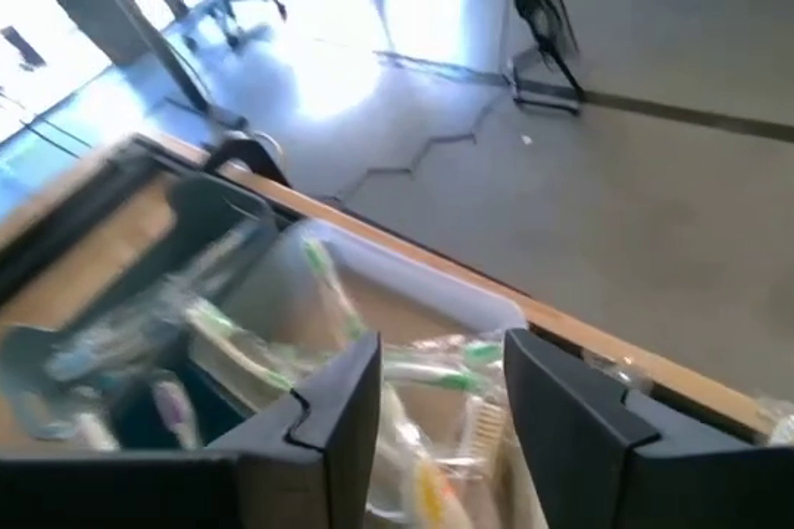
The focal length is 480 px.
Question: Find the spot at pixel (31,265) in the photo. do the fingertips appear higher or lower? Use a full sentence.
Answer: In the photo, the fingertips appear lower than the spot at pixel (31,265).

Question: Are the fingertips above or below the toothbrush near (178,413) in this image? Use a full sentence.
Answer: The fingertips appear above the toothbrush near (178,413) in the image.

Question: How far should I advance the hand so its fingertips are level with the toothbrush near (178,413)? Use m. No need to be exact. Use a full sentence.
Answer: The gripper's remaining advance to be level with the toothbrush near (178,413) is 0.13 meters.

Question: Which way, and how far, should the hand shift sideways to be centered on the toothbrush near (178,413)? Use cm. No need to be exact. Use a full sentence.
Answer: The left/right displacement of the toothbrush near (178,413) relative to the tool tip is 14 centimeters to the left.

